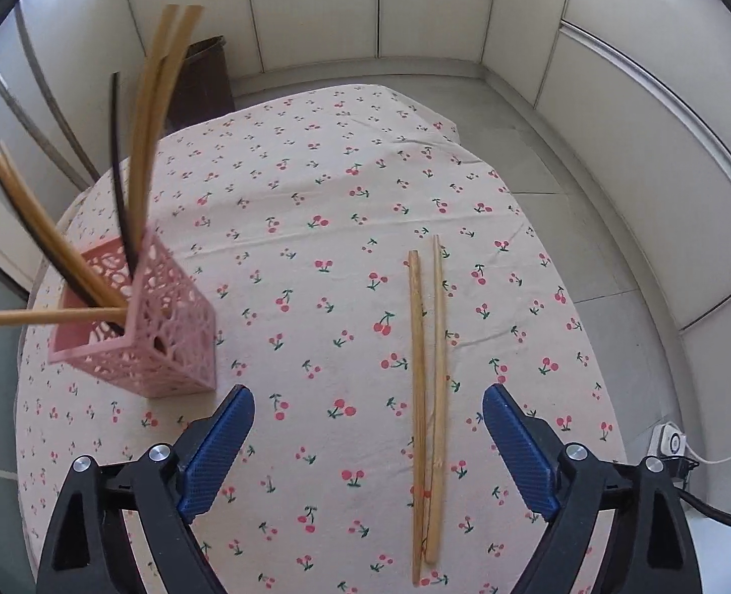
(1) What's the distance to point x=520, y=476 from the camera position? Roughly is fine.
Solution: 7 centimetres
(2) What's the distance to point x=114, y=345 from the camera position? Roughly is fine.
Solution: 11 centimetres
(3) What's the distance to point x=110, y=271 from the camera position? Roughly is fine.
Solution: 15 centimetres
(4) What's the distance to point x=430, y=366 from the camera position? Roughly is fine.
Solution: 20 centimetres
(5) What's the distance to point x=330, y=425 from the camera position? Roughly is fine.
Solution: 18 centimetres
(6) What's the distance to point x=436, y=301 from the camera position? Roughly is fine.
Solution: 22 centimetres
